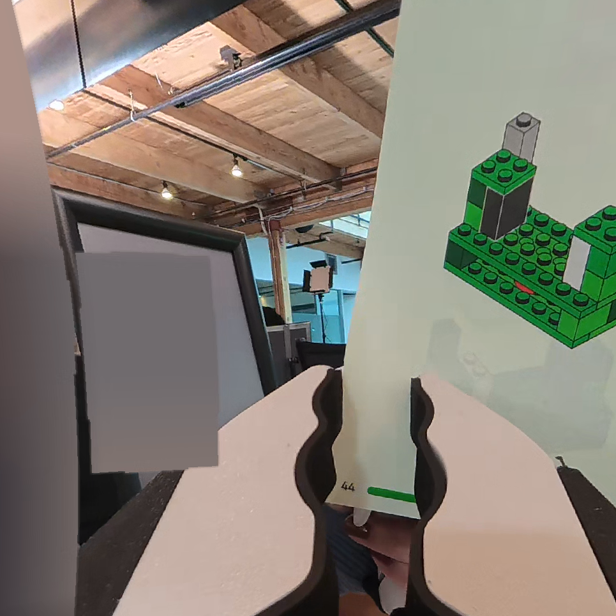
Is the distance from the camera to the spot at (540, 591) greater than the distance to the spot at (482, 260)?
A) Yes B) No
B

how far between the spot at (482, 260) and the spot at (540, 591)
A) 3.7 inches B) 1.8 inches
A

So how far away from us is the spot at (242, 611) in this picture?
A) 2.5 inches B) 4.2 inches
A

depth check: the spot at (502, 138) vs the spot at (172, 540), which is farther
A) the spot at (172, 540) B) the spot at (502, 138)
B

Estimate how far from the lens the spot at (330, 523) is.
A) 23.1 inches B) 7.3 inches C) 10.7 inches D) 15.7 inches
C

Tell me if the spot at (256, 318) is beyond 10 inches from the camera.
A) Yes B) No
A

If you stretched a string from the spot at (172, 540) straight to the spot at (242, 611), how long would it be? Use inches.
0.7 inches

